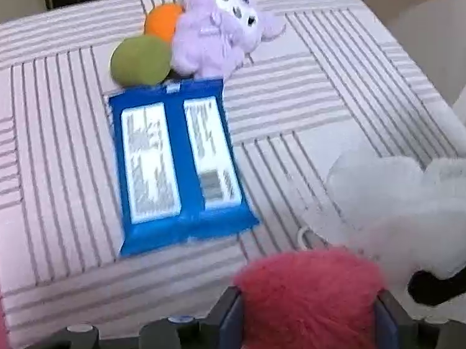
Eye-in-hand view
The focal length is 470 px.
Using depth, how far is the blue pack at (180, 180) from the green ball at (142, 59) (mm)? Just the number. 97
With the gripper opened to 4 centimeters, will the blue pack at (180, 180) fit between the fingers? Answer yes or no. no
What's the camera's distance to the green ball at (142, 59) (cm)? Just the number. 29.6
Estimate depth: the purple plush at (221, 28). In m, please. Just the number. 0.322
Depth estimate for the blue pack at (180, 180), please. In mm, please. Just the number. 267
